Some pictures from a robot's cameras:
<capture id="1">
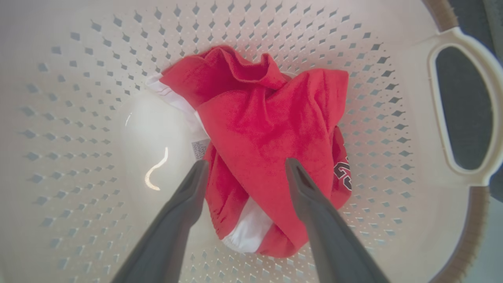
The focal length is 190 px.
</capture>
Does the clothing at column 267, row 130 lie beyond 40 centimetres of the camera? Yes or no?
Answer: no
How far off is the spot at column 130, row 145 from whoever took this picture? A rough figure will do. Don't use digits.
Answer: twenty-two centimetres
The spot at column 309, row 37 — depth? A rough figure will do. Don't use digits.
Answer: nineteen centimetres
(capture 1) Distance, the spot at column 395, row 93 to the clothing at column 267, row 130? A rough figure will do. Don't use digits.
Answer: eleven centimetres
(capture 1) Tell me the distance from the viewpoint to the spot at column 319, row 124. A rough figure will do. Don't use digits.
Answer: seventeen centimetres
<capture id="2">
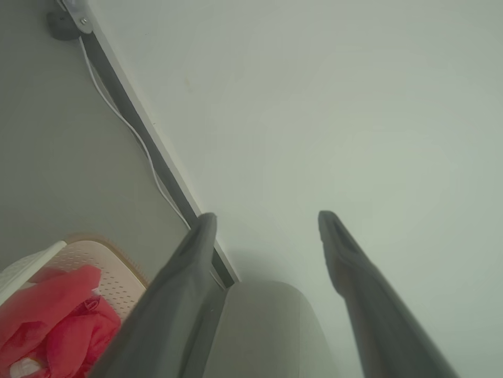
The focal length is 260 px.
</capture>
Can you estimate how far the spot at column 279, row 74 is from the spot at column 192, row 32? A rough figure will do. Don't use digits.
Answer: twenty-one centimetres
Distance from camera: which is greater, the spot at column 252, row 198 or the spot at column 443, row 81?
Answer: the spot at column 252, row 198
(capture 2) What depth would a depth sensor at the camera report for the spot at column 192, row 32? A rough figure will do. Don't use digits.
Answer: fifty-nine centimetres
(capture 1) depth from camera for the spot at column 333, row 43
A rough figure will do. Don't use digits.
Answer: eighteen centimetres
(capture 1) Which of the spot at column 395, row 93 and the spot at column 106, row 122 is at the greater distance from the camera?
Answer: the spot at column 106, row 122
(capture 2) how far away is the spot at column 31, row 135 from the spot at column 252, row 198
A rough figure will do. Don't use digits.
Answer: fifty-one centimetres
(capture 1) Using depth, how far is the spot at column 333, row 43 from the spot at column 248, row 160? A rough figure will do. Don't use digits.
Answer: fourteen centimetres
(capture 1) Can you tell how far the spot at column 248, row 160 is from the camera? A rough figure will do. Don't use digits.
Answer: seventeen centimetres
